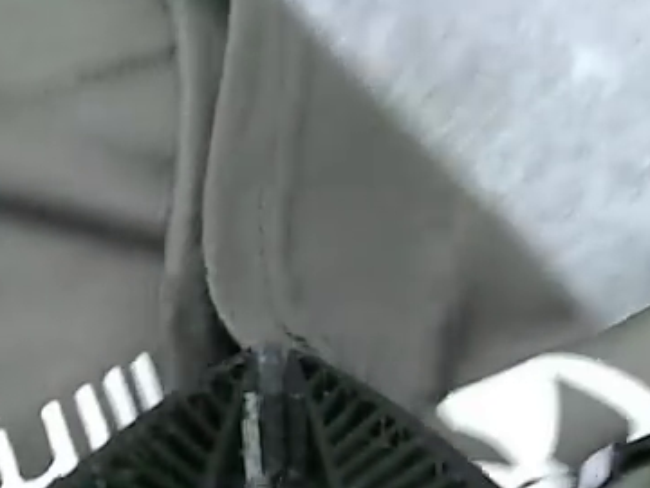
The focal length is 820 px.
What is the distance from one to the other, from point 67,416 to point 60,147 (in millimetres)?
43

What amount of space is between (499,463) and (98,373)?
0.067 metres

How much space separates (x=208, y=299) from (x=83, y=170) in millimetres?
29

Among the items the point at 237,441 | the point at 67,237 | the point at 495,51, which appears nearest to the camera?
the point at 237,441

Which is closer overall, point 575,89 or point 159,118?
point 159,118

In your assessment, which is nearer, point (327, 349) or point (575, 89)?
point (327, 349)

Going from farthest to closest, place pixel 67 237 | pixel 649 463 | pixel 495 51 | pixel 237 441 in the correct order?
pixel 495 51, pixel 649 463, pixel 67 237, pixel 237 441

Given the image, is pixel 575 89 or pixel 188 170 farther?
pixel 575 89

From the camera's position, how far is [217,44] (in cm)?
14.6

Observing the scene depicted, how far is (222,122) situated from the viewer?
0.141 meters

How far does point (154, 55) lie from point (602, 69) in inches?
4.61

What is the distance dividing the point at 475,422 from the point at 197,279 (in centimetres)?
5.3

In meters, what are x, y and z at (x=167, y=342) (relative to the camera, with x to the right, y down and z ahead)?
(-0.026, 0.016, 0.133)

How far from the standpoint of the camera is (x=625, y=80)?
20.9 cm

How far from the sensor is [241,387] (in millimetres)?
116

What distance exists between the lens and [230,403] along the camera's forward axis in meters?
0.114

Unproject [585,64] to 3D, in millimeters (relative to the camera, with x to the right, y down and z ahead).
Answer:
(64, -44, 203)

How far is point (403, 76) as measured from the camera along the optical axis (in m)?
0.179

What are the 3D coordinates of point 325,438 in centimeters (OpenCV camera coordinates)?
(0.0, 2.5, 10.5)

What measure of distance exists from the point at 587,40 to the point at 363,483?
0.477ft

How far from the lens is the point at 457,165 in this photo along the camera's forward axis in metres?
0.184

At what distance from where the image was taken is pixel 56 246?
132mm

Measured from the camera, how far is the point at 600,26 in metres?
0.206
